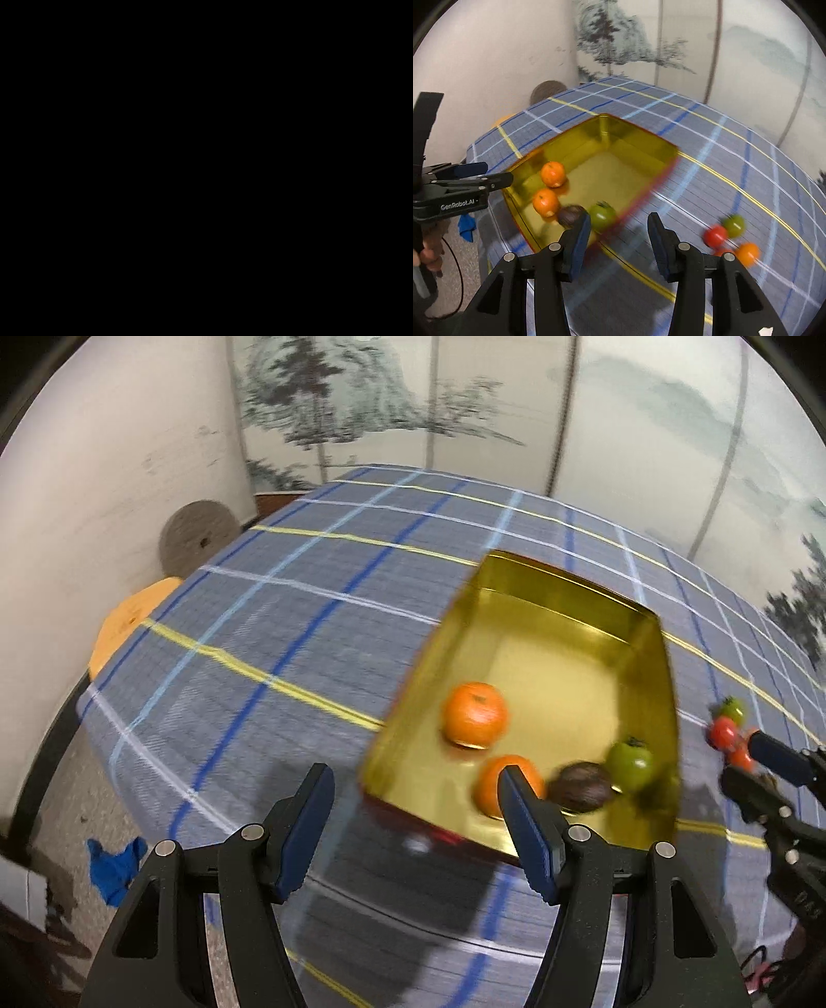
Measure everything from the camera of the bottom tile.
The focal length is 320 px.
Seen from the camera, of the blue-grey plaid cloth seen at (289, 626) and the dark brown fruit seen at (581, 788) the further one is the blue-grey plaid cloth.
Seen from the camera, the gold tin tray seen at (573, 606) lies at a depth of 26.4cm.
The range offset of the round grey stool seen at (199, 535) beyond the green tomato seen at (629, 764) is 95.6cm.
Of the two, point (240, 509) and point (242, 822), the one nearest the camera is point (242, 822).
The straight-line distance between the gold tin tray seen at (573, 606) and the round grey stool seen at (199, 535) is 157.0cm.
Seen from the camera, point (233, 689) lies at a depth of 22.5cm.
Point (492, 509) lies at roughly 43.4cm from the camera.
